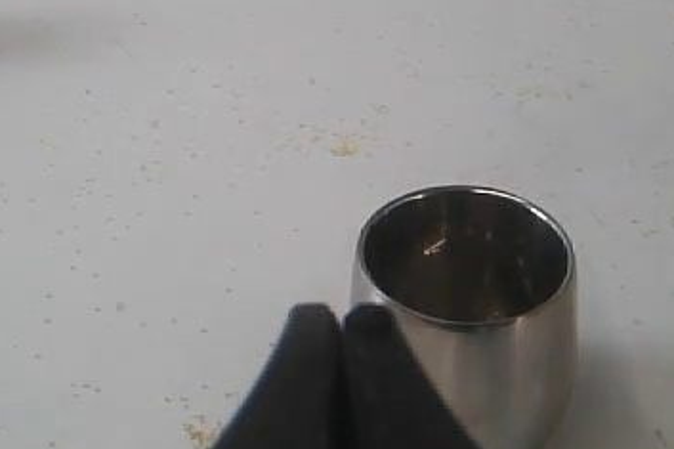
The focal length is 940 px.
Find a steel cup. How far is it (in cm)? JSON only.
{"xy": [468, 335], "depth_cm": 26.9}
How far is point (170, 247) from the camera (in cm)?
41.0
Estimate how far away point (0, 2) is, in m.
0.657
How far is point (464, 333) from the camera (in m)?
0.269
